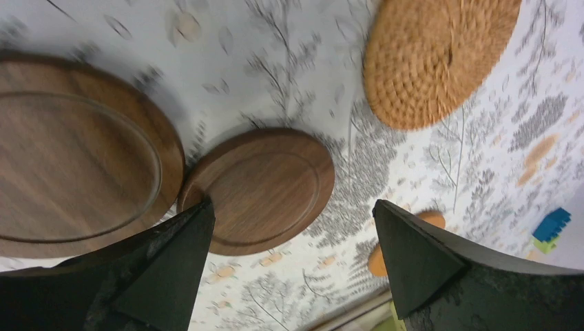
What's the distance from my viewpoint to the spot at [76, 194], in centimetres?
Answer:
Approximately 11.7 centimetres.
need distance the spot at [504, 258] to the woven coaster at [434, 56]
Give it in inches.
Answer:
Approximately 4.5 inches.
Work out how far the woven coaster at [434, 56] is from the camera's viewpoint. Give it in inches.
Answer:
Approximately 6.0 inches.
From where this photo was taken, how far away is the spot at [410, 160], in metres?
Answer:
Approximately 0.213 metres.
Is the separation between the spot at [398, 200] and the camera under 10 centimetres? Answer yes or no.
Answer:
No.
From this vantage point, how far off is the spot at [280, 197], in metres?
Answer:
Approximately 0.164 metres.
